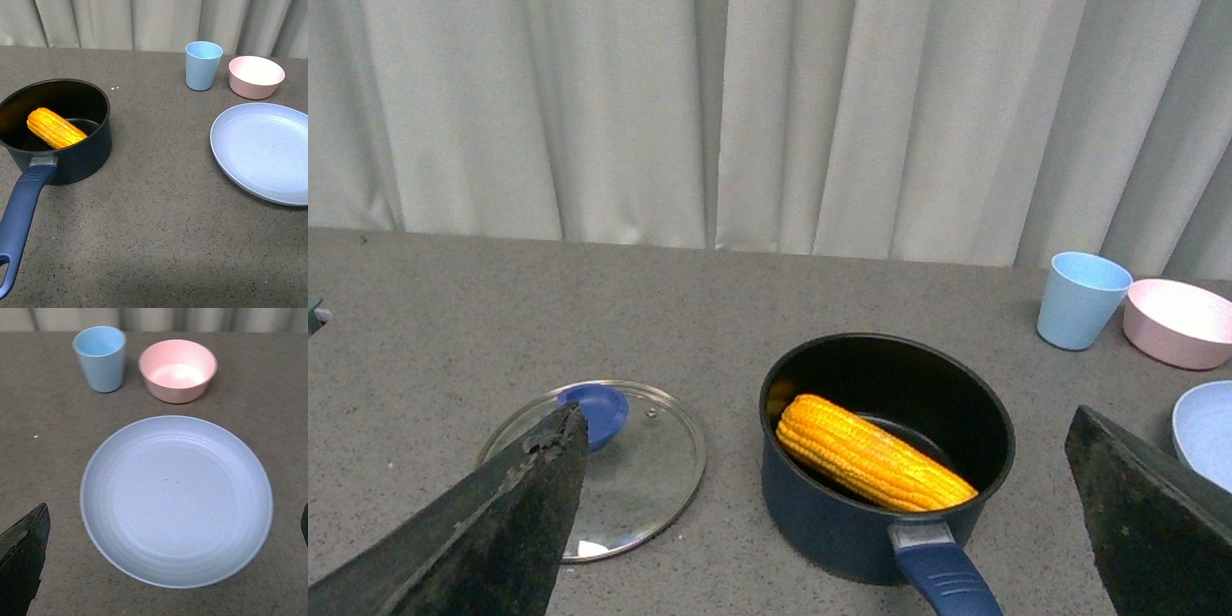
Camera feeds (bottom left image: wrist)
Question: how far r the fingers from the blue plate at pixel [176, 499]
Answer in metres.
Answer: 0.282

